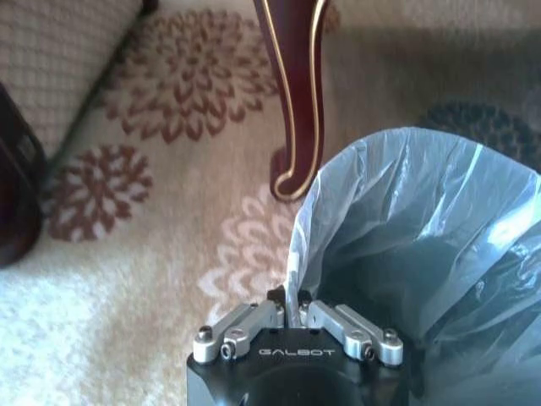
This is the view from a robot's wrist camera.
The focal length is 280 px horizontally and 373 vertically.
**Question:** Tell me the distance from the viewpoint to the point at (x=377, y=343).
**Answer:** 132mm

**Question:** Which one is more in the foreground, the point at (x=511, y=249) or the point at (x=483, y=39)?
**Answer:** the point at (x=511, y=249)

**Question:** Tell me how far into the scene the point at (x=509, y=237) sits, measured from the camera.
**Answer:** 210mm

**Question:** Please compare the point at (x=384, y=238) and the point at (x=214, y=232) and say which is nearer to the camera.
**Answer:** the point at (x=384, y=238)

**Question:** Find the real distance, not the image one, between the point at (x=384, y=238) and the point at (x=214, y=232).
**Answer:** 402mm

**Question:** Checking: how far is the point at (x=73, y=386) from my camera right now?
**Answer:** 424mm

